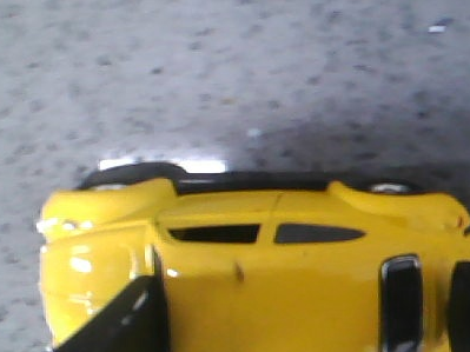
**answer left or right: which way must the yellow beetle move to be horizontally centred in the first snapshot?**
left

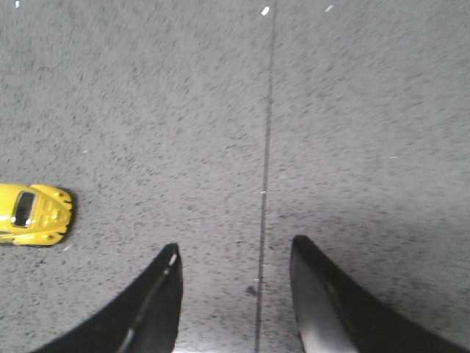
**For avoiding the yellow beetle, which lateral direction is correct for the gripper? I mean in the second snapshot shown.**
right

